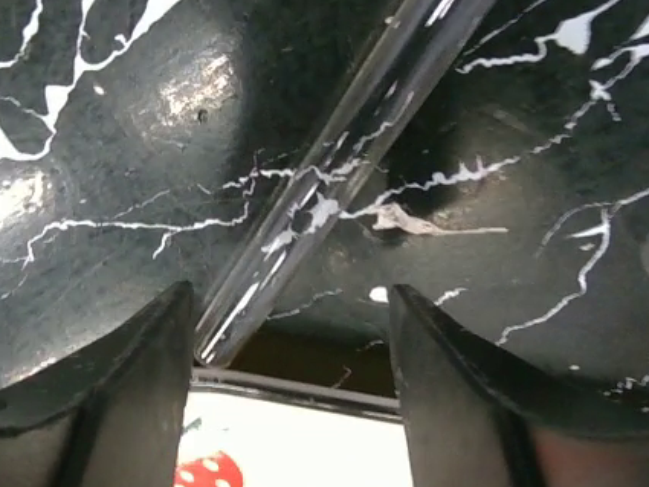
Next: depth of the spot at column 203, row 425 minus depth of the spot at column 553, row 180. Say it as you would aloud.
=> fifty-six millimetres
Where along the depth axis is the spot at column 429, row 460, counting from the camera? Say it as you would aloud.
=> one hundred millimetres
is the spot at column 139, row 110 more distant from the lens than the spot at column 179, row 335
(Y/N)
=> Y
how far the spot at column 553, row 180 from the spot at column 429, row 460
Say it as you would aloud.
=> seventy-nine millimetres
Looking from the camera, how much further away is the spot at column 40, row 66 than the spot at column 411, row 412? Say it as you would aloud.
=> twenty-three millimetres
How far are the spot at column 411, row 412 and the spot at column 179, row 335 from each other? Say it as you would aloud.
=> forty-eight millimetres
